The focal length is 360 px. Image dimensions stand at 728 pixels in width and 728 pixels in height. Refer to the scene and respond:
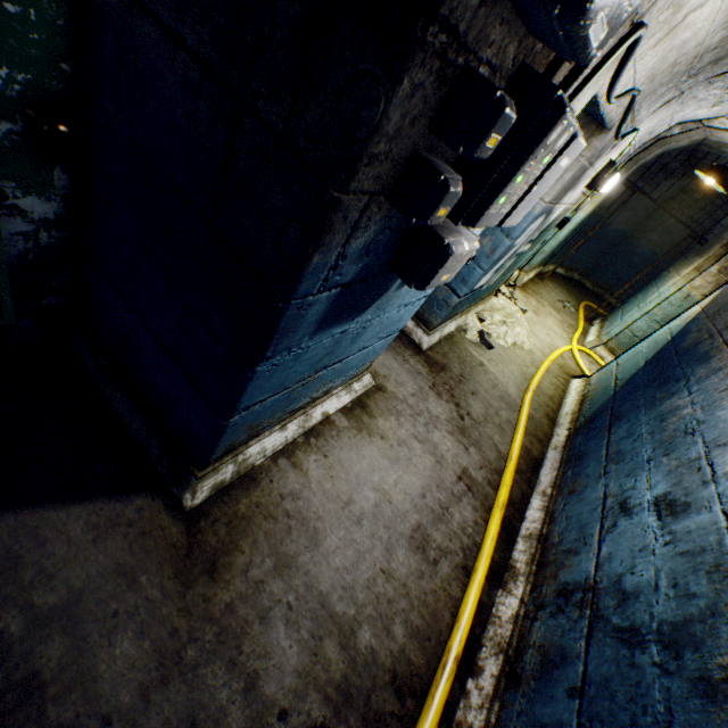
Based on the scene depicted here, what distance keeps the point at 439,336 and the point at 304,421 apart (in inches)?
82.1

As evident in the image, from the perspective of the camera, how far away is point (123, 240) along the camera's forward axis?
4.54 feet

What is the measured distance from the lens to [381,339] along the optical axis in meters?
2.28

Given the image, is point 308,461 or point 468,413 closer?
point 308,461

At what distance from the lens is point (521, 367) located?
14.9 feet

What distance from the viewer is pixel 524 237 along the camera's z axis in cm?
327

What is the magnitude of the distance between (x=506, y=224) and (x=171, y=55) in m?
1.22

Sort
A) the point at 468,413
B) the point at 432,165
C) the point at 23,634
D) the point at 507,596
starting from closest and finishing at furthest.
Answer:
the point at 432,165, the point at 23,634, the point at 507,596, the point at 468,413

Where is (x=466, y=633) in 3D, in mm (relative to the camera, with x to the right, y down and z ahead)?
(554, 1447, 1958)

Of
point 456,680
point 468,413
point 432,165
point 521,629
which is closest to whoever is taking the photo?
point 432,165

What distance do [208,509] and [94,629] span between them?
1.83 ft

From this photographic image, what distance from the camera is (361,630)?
176 cm

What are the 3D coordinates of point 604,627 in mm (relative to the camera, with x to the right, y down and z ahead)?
(1057, 1157, 1600)

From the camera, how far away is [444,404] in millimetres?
3248

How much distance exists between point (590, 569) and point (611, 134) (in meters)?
2.77

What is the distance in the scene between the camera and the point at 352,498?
7.16 feet

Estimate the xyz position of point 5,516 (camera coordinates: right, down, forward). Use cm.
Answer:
(-137, 58, 139)

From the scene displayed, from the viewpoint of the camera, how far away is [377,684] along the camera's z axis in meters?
1.65

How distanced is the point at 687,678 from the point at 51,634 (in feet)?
7.08

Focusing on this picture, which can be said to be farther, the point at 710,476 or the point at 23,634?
the point at 710,476

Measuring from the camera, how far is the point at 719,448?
196 centimetres

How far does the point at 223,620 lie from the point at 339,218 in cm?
164

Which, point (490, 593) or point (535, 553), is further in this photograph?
point (535, 553)
